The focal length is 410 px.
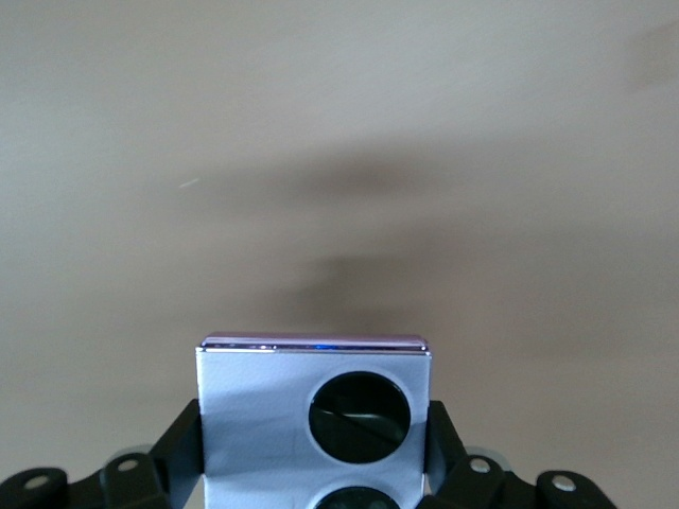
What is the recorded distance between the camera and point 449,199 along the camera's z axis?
25.2 cm

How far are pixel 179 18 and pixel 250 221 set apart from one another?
122 millimetres

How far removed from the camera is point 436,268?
0.876 feet

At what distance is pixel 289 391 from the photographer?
0.411ft

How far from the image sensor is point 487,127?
0.236 m

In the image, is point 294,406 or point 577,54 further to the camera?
point 577,54

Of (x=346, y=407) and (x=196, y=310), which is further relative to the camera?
(x=196, y=310)

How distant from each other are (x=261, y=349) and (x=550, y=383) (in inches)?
9.55

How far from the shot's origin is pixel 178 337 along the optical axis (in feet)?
0.995

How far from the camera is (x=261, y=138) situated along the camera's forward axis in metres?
0.250

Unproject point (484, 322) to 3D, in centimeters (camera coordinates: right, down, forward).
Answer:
(9.5, 4.3, 27.6)

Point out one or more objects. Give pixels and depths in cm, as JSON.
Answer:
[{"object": "lavender phone", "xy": [315, 407], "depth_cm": 12.5}]

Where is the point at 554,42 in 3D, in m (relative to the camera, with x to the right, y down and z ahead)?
(0.113, -0.116, 0.219)

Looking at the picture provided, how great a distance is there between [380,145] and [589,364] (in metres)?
0.205

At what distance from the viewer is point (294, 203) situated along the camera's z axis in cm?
26.1

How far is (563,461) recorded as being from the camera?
0.307 m

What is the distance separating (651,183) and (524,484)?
0.697ft
